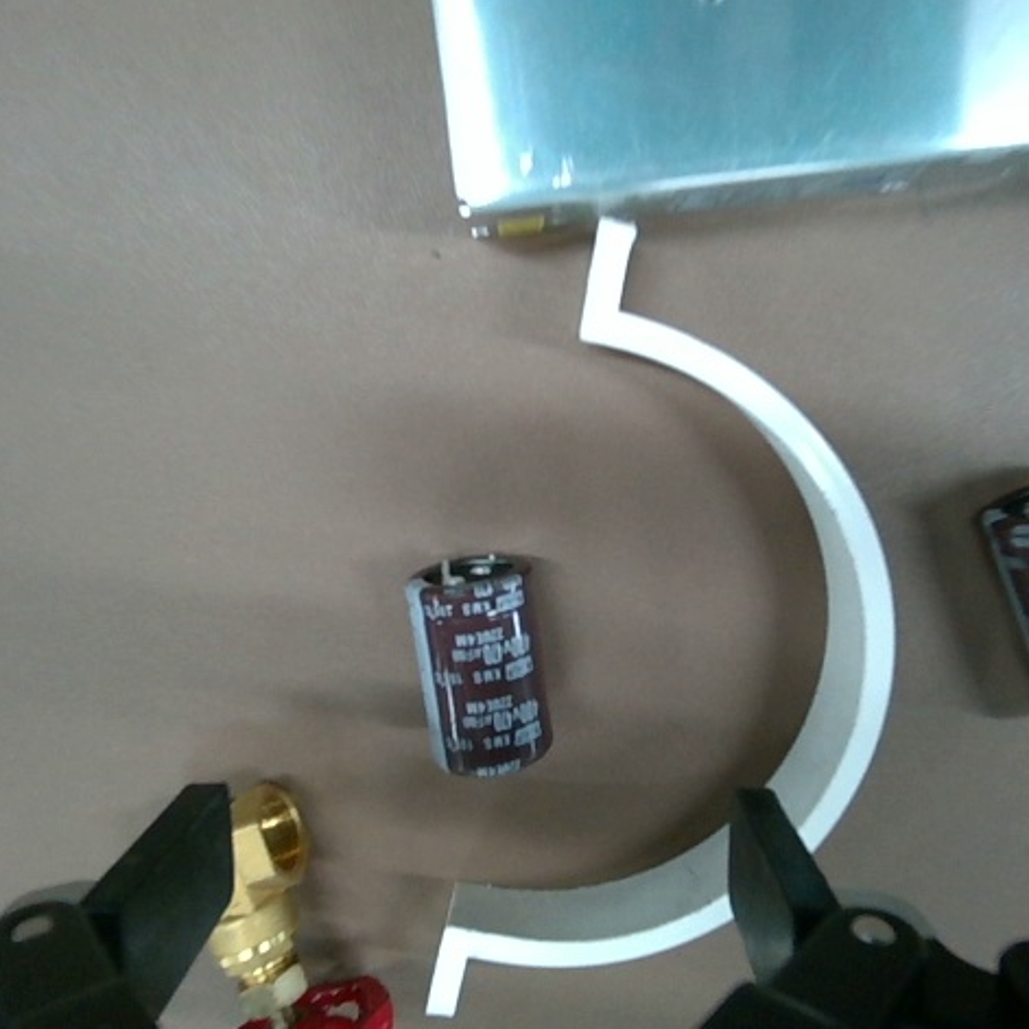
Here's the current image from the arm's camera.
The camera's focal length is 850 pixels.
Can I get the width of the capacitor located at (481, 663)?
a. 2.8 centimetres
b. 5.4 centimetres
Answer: a
